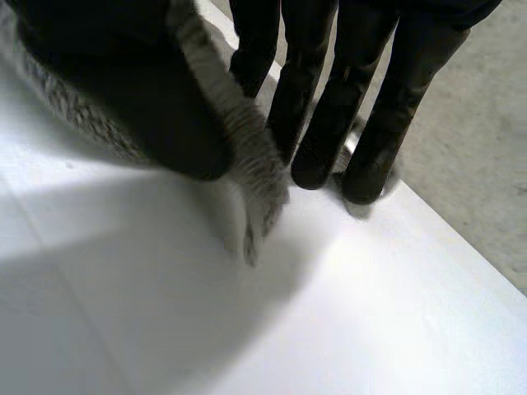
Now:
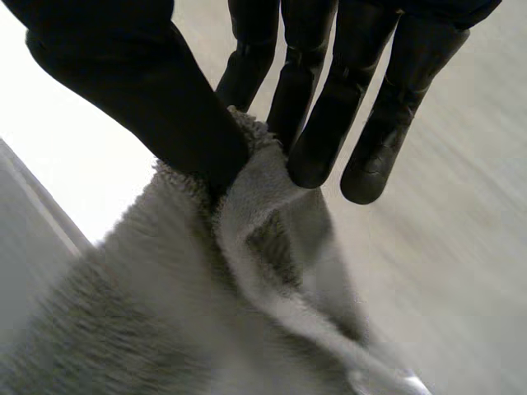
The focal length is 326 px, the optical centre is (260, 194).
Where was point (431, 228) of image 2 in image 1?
out of view
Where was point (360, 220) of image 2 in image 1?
[512, 171]
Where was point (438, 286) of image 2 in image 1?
out of view
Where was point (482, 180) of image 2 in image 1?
out of view
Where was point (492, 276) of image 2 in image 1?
out of view
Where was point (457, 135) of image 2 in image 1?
out of view
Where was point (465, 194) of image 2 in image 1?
out of view
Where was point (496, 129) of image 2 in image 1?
out of view
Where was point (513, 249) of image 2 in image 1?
out of view
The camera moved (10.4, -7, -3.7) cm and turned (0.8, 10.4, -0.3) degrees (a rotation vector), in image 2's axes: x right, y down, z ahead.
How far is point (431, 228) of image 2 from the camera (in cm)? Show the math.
In image 1: out of view, so can't triangulate
Estimated depth ≈ 52.9 cm
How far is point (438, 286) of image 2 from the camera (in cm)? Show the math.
In image 1: out of view, so can't triangulate
Estimated depth ≈ 53.6 cm
